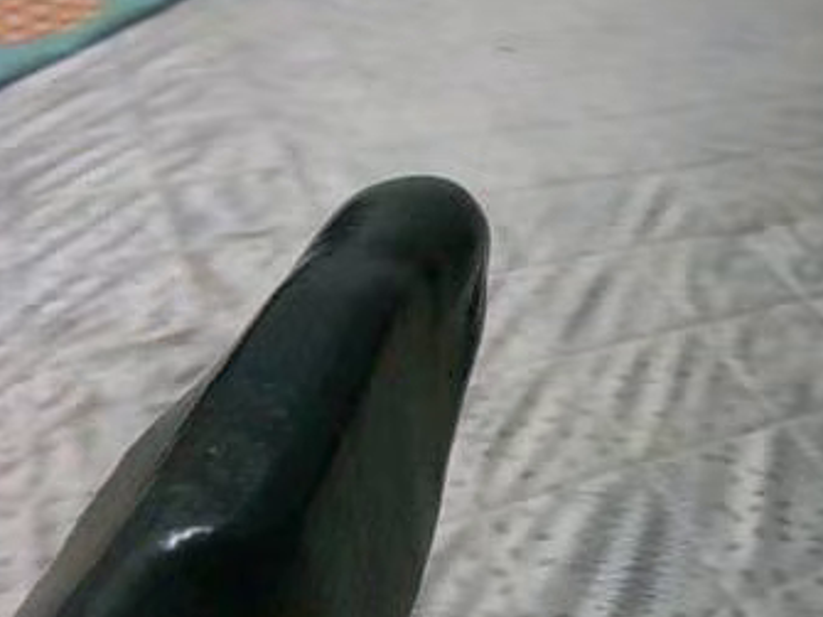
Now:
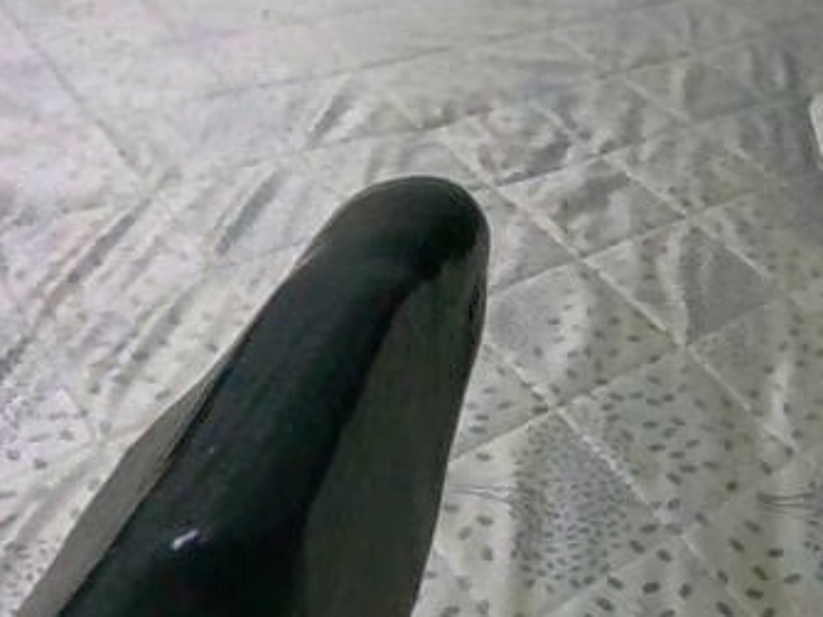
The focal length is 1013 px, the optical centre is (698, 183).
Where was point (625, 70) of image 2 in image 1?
out of view
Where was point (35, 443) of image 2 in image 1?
hidden
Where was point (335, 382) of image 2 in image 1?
on the gripper
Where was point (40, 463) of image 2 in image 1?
hidden
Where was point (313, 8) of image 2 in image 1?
[628, 107]
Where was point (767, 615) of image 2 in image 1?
out of view
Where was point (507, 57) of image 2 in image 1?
[809, 169]
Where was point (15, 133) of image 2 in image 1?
hidden
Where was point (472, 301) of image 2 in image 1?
on the gripper
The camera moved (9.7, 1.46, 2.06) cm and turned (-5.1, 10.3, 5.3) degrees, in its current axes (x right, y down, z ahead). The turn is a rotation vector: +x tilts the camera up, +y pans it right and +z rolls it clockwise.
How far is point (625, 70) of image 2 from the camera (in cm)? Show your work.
In image 1: out of view, so can't triangulate
Depth by eye: about 89.5 cm
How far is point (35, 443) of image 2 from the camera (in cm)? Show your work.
In image 1: hidden, so can't triangulate
Depth by eye: about 49.0 cm
